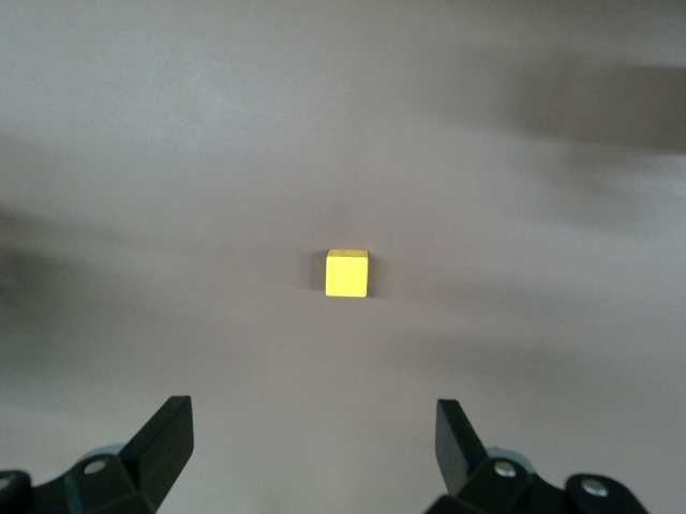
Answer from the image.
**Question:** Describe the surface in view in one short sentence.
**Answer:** It is a plain, smooth grey surface with soft shadows on it.

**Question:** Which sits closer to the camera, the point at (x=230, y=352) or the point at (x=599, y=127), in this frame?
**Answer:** the point at (x=599, y=127)

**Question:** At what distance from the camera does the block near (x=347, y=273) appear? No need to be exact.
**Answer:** approx. 0.49 m

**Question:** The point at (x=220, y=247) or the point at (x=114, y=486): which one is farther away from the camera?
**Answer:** the point at (x=220, y=247)

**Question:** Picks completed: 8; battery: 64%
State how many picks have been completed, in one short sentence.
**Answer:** 8 picks have been completed.

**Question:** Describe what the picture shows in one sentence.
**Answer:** A small yellow block sits on a plain grey surface, with two black gripper fingers visible at the bottom of the view.

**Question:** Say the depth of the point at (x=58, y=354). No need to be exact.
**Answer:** approx. 0.59 m

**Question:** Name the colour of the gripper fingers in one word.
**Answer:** Black

